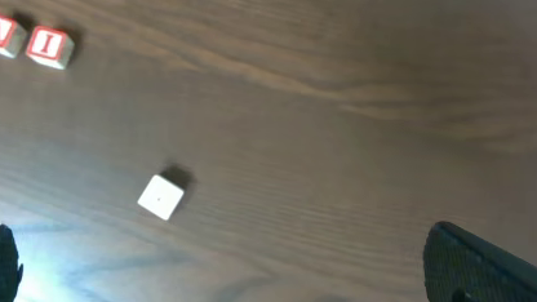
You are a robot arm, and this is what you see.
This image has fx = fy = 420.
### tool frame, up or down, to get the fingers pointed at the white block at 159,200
Shift down.

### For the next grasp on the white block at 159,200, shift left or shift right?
From what I can see, left.

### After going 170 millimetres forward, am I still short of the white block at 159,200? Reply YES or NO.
YES.

